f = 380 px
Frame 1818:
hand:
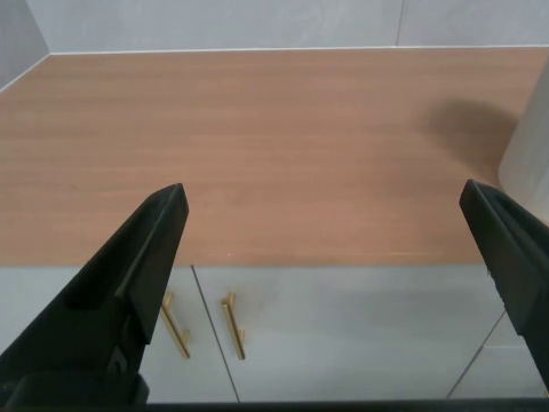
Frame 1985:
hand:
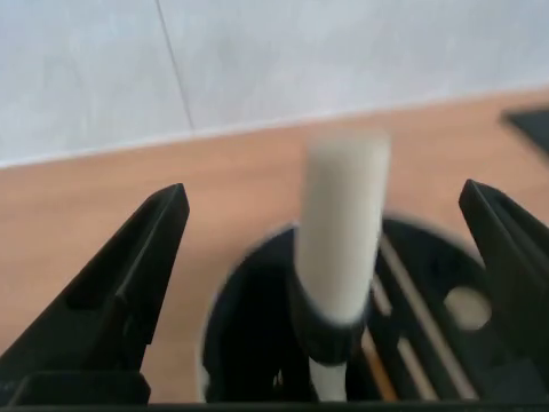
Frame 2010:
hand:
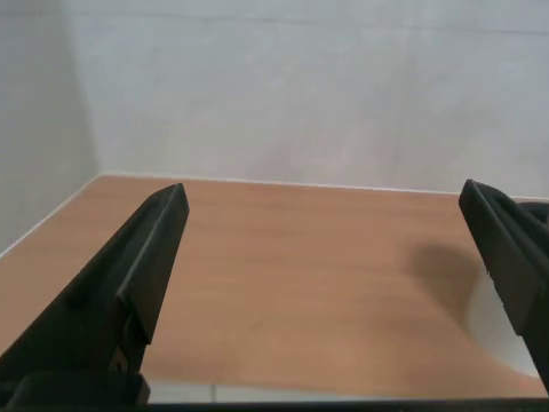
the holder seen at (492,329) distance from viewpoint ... 51.6 cm
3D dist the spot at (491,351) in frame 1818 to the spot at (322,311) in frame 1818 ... 32.5 cm
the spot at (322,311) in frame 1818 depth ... 49.6 cm
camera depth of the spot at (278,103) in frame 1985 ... 68.1 cm
